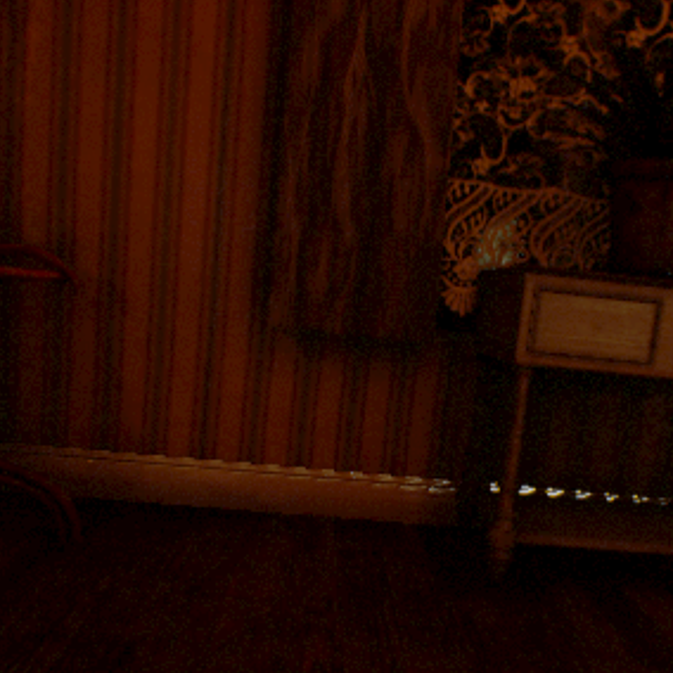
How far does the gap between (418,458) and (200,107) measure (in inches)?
52.0

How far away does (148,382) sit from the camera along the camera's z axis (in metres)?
2.53

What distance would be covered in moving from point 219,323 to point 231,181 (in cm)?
45

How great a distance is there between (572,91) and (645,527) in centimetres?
143

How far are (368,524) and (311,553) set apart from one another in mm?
375

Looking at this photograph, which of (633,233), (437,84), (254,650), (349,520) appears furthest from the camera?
(349,520)

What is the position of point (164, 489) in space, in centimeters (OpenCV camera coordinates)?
(-57, 52, 254)

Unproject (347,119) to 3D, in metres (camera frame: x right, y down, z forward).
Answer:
(0.04, -0.64, 2.37)

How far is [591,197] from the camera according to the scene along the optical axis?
8.62 ft

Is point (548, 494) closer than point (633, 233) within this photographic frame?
No

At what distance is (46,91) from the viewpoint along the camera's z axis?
8.13 feet

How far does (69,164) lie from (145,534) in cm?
117

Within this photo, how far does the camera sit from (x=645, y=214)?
6.53ft

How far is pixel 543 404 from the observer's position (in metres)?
2.55

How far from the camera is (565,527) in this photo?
206 centimetres

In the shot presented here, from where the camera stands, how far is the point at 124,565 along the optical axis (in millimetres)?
1955

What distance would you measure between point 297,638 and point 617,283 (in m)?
1.16

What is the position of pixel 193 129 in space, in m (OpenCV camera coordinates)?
(-0.44, -0.63, 2.49)

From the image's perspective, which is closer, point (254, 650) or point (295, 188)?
point (254, 650)

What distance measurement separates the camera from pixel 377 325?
2.39 metres

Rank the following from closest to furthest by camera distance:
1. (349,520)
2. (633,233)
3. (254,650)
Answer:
(254,650), (633,233), (349,520)

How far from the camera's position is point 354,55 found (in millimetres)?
2361
